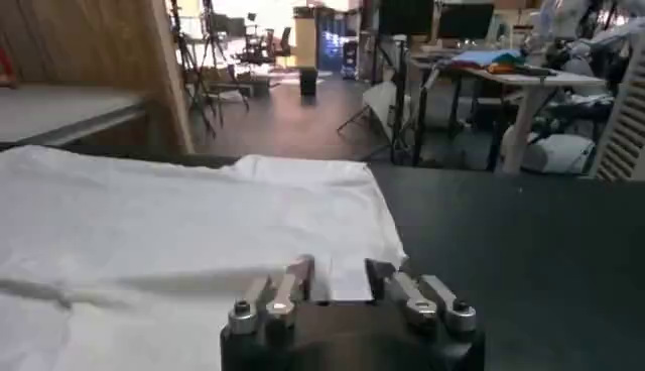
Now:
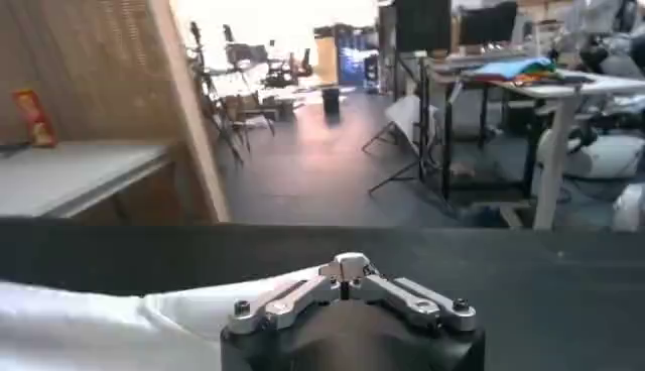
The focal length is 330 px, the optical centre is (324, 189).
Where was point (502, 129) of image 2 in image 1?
[470, 123]
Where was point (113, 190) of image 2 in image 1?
[85, 132]
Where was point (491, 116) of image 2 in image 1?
[461, 110]
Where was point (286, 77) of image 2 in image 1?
[264, 53]
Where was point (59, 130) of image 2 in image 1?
[21, 71]
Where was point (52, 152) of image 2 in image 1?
[12, 92]
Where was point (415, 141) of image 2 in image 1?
[389, 124]
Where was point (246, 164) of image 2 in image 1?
[218, 137]
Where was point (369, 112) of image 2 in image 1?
[345, 97]
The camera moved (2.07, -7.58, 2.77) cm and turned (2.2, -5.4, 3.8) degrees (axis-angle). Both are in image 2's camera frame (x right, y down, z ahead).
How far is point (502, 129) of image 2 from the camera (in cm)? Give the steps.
In image 1: (470, 123)
Lens distortion: small
Without the rotation = (470, 123) rotated by (-2.2, 5.4, -3.8) degrees = (503, 122)
Parallax in y = 122 − 129 = -7 px, too small to triangulate
Estimated depth ≈ 357.5 cm
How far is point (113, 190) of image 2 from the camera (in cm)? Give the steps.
In image 1: (85, 132)
Lens distortion: small
Without the rotation = (85, 132) rotated by (-2.2, 5.4, -3.8) degrees = (128, 162)
Parallax in y = 162 − 190 = -28 px
Pixels from centre = 162 − 189 = -27 px
Depth = (focal length × move down − pixels from centre × move ahead) ÷ parallax = (330 × (-7.58) − (-27) × 2.77) ÷ (-28) = (-2501.4 − (-74.79)) ÷ (-28) = -2426.61 ÷ (-28) = 86.7 cm
